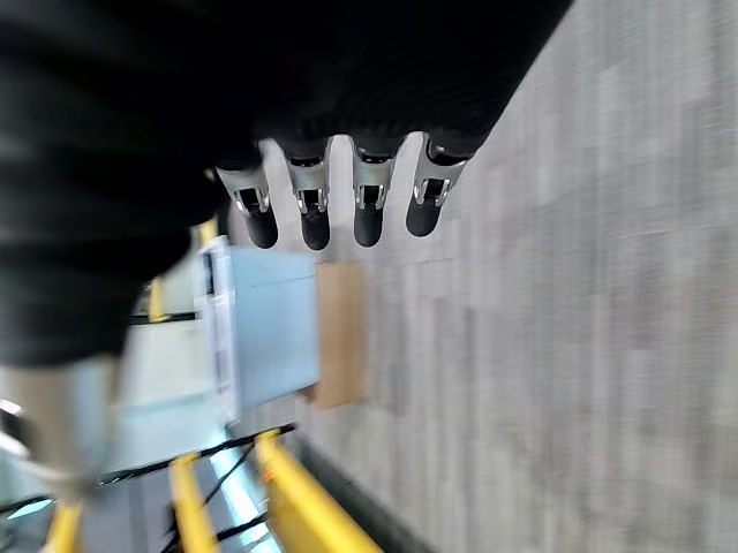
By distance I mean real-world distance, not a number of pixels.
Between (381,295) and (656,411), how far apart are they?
0.624m

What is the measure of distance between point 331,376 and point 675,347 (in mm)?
779

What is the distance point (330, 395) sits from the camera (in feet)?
3.536

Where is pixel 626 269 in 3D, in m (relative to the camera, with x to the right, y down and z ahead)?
(0.414, -0.038, 0.550)

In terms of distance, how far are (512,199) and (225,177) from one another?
2.173 feet

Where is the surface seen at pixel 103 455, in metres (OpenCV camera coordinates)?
(-0.104, 0.068, 0.153)

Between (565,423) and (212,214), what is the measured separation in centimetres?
74.5

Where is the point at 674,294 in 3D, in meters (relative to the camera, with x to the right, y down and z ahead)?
(0.449, 0.000, 0.507)

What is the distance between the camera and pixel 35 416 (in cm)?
11.5

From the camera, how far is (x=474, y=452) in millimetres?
825

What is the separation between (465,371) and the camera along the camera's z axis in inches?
32.29

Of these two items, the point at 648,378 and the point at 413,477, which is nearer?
the point at 648,378

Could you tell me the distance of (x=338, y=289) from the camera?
3.443ft

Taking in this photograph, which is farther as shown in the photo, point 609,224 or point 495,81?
point 609,224

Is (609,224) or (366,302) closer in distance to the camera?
(609,224)

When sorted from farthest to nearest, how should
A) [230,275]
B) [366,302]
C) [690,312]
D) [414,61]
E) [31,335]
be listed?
[366,302] → [230,275] → [690,312] → [31,335] → [414,61]

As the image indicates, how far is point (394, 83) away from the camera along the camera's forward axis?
61 millimetres

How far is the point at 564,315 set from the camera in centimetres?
63.2

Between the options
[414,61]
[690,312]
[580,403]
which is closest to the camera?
[414,61]

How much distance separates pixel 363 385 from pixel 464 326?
0.429m

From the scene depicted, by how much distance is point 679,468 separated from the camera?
52.3cm

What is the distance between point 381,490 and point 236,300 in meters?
0.723

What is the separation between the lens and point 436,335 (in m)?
0.877
